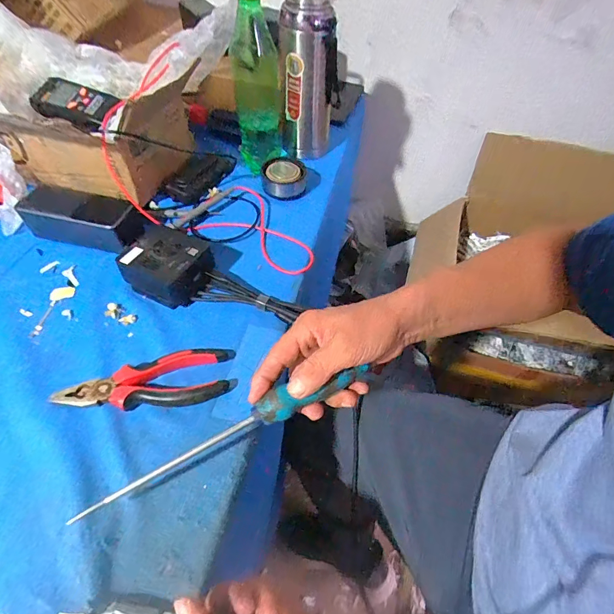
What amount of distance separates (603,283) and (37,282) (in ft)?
2.014

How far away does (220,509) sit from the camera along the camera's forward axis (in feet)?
1.086

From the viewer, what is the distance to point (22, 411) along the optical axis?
0.378 meters

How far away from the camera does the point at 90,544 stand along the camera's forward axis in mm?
309

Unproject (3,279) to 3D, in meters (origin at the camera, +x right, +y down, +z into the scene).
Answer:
(-0.359, -0.032, 0.483)

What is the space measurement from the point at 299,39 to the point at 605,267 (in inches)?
18.41

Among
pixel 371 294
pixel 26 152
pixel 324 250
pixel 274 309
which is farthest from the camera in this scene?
pixel 371 294

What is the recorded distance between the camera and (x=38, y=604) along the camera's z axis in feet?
0.960

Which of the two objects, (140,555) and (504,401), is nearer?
(140,555)

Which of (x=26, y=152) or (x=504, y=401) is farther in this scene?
(x=504, y=401)

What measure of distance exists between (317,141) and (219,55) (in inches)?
7.84

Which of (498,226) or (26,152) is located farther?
(498,226)

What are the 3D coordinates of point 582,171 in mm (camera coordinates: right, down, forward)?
(679, -333, 893)

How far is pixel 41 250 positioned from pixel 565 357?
1.012 meters

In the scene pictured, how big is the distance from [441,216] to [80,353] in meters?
0.847

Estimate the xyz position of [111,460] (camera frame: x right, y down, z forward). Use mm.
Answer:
(-173, 137, 351)

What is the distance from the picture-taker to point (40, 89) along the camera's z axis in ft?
1.853

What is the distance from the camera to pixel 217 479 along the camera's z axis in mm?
343

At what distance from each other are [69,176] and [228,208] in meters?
0.207

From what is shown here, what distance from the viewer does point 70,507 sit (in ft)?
1.078

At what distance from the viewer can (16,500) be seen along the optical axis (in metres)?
0.335

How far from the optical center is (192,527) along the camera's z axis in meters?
0.321

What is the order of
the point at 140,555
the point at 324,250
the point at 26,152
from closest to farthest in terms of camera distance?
the point at 140,555, the point at 26,152, the point at 324,250
